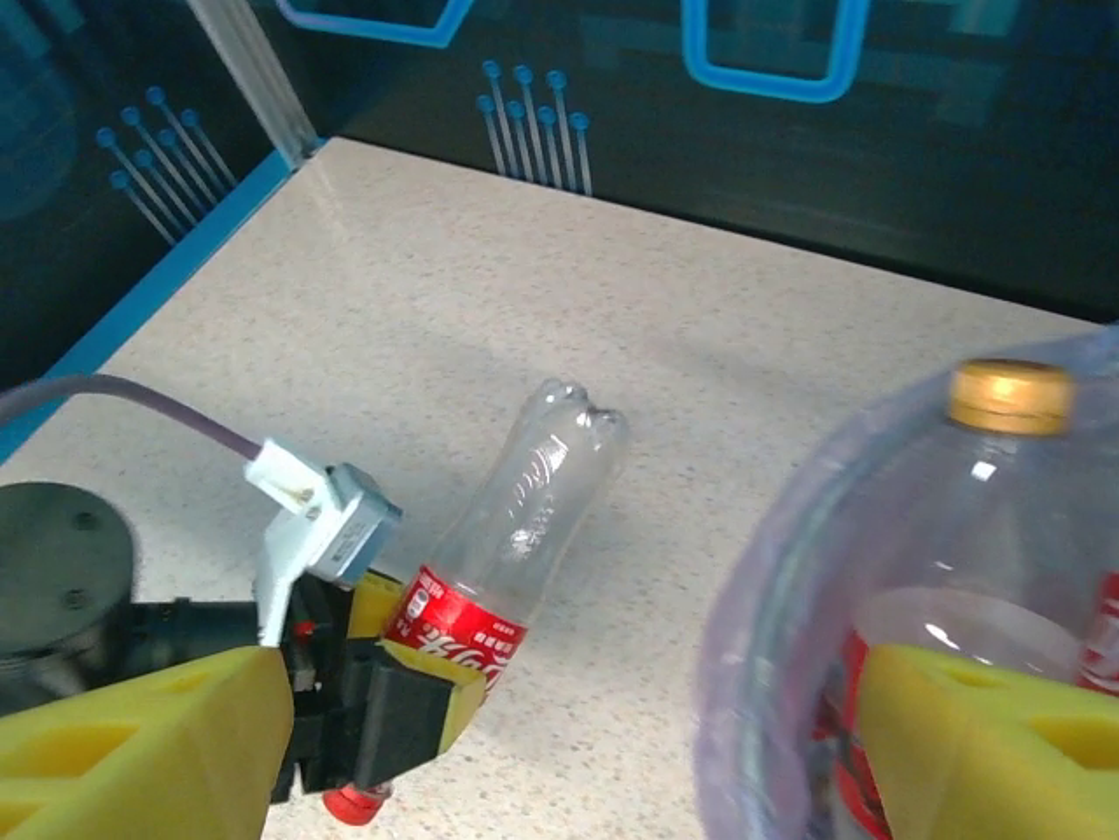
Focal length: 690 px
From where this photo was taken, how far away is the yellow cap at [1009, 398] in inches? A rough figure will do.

About 8 in.

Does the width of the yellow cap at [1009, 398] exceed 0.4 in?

Yes.

